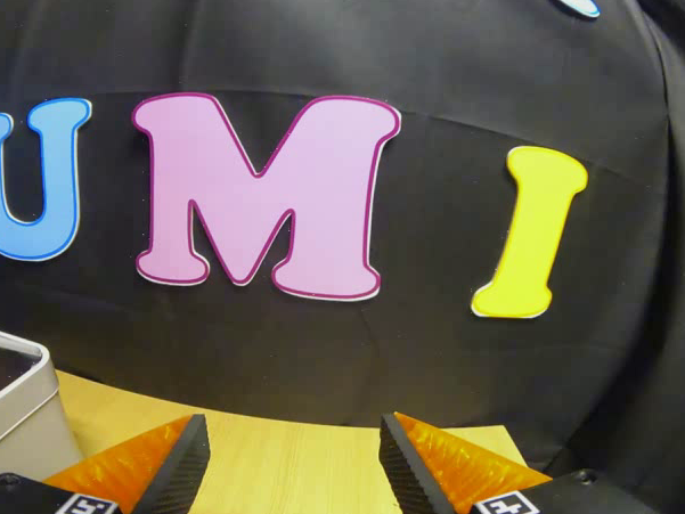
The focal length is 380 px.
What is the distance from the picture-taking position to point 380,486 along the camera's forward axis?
466 mm

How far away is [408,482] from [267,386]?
1.675ft

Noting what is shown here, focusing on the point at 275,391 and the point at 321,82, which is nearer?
the point at 321,82

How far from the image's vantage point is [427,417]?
0.60 m

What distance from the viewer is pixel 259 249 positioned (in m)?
0.46

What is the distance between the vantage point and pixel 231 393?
1.858 ft

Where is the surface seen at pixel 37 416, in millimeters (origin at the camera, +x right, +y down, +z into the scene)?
(-303, 188, 240)

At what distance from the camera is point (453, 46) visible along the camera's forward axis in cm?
39.9

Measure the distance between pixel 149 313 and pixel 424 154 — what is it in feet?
1.55

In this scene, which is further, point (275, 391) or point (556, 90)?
point (275, 391)

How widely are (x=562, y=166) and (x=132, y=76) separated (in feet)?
2.02

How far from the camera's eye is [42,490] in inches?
1.98

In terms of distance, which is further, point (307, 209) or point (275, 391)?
point (275, 391)

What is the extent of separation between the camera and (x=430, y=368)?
0.55 metres

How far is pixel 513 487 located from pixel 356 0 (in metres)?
0.55

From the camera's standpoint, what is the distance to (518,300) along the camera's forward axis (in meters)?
0.51

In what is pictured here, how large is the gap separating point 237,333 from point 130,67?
18.44 inches

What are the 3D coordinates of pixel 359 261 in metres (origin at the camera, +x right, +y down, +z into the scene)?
(0.022, 0.007, 0.468)

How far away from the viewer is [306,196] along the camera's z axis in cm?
43.5

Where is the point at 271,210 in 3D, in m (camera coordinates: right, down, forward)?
(-0.085, -0.065, 0.439)

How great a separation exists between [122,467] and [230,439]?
0.53 meters
